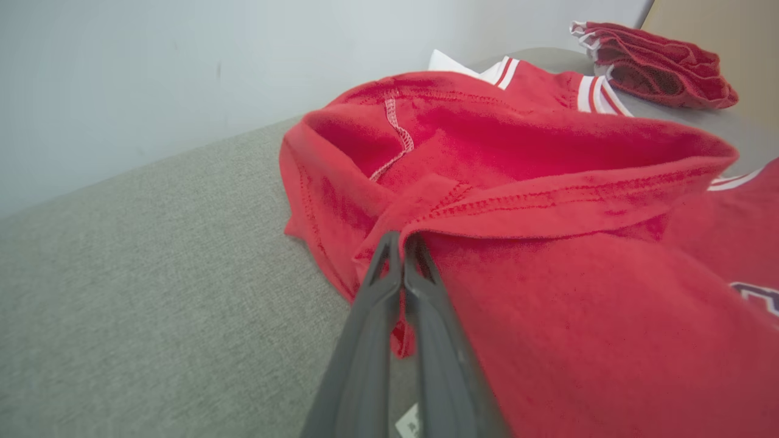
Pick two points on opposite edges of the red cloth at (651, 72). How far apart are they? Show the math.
Real size ≈ 5.8 cm
Opposite edges: (645, 98), (661, 37)
Size in pixels = √((661 - 645)² + (98 - 37)²) = 63 px
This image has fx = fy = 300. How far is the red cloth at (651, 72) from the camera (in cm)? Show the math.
Distance from the camera = focal length × real size / size in pixels = 300 × 5.8 / 63 = 27.6 cm
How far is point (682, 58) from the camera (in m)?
0.261
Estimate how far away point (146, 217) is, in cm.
15.5
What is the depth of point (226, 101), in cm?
37.0
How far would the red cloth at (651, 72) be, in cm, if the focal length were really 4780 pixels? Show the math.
Distance from the camera = focal length × real size / size in pixels = 4780 × 5.8 / 63 = 440.1 cm
